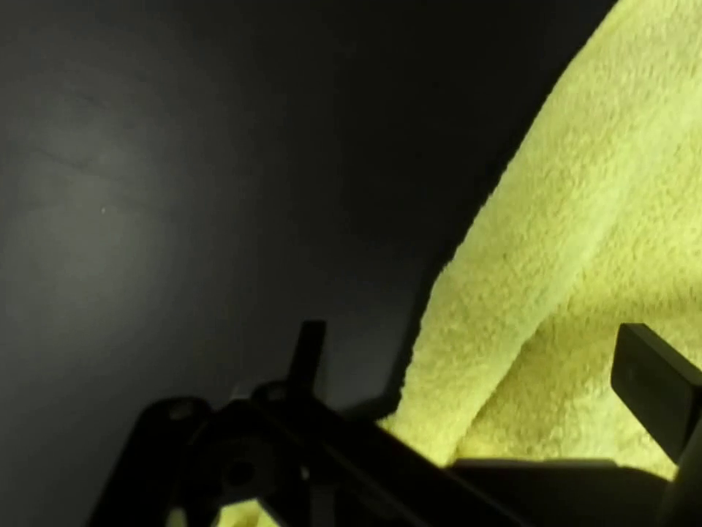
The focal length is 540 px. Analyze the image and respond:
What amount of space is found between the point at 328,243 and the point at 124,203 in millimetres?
84

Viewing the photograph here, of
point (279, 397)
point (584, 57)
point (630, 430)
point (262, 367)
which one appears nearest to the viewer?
point (279, 397)

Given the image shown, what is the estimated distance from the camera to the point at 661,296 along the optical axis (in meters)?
0.193

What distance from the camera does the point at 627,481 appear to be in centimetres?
9.0

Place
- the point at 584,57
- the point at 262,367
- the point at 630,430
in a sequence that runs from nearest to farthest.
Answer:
1. the point at 584,57
2. the point at 630,430
3. the point at 262,367

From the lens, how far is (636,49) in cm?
17.3

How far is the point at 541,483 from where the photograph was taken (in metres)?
0.090

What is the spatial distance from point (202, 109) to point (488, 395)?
15.6 centimetres

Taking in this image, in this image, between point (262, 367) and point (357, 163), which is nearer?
point (357, 163)

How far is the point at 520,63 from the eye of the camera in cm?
18.6

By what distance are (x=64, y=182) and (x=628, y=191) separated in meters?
0.215

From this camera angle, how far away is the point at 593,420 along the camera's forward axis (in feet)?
0.657

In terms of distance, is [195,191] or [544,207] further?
[195,191]

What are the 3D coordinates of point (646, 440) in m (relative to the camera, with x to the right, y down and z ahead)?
(0.113, 0.068, 0.200)

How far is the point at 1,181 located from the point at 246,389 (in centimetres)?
13.2

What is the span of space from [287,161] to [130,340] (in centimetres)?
10.5

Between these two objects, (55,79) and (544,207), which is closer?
(544,207)

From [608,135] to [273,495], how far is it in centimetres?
14.8

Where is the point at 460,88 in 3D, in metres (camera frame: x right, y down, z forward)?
(0.039, -0.063, 0.191)

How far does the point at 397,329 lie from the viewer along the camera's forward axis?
0.708 feet

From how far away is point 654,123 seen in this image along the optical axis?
0.172 metres

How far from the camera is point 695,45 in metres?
0.168

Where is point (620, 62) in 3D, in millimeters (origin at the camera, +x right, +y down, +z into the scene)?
(89, -66, 174)
